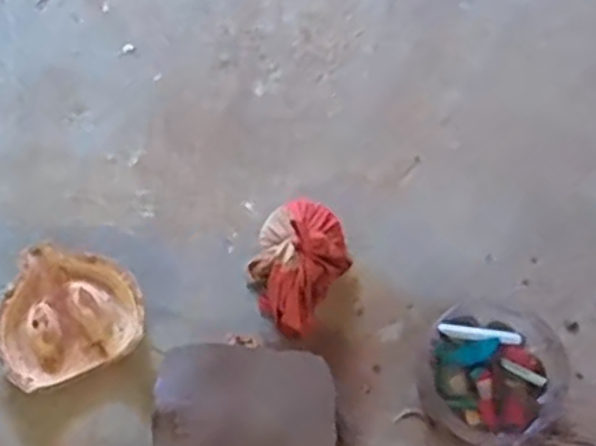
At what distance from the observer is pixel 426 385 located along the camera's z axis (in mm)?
1365

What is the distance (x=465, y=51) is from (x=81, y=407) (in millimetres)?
1038

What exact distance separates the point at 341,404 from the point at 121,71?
802 mm

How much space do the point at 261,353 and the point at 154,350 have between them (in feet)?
0.669

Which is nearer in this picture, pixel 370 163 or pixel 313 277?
pixel 313 277

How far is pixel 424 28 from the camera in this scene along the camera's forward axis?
1669 millimetres

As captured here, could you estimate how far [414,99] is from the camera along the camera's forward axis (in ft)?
5.283

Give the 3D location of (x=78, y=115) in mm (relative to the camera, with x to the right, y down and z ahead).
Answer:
(-445, -216, 1528)

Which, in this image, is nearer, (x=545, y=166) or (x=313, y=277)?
(x=313, y=277)

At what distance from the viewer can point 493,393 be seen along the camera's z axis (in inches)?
54.09

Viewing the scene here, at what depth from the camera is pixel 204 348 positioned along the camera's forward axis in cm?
131.4

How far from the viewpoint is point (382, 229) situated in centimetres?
146.6

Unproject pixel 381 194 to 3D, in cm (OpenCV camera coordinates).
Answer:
(14.8, -4.9, 147.0)

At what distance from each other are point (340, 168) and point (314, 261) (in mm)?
234

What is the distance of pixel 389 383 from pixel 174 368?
386 millimetres

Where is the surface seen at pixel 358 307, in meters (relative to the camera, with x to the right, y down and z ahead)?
(0.105, 0.157, 1.444)

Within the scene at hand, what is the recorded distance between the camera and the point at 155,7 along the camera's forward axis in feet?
5.433

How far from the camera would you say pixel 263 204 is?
4.999 ft

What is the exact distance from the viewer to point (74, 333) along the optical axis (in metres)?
1.349

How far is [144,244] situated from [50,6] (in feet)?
1.908
